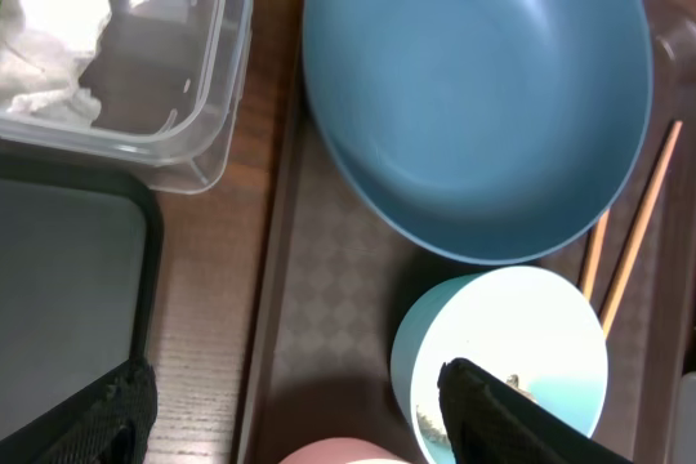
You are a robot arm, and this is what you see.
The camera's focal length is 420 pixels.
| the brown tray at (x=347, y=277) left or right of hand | Right. |
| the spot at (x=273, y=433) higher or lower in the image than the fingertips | Lower. |
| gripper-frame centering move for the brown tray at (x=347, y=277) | 2.9 centimetres right / 5.5 centimetres down. |
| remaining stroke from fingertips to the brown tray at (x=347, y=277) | 13.2 centimetres. |
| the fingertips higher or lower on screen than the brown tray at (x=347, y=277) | Lower. |
